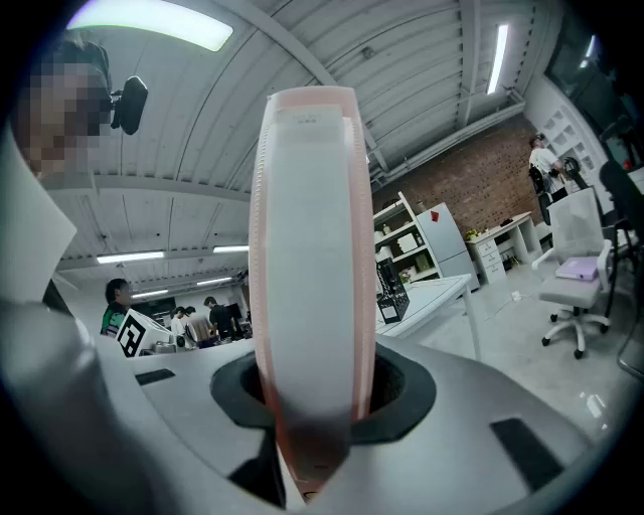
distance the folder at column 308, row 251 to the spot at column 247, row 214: 3.35 m
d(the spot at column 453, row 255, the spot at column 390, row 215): 1.45 m
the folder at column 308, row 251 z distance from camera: 0.05 m
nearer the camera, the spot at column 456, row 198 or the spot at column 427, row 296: The spot at column 427, row 296
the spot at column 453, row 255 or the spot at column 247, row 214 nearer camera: The spot at column 453, row 255
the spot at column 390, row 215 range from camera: 2.98 m
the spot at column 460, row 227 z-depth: 2.39 m
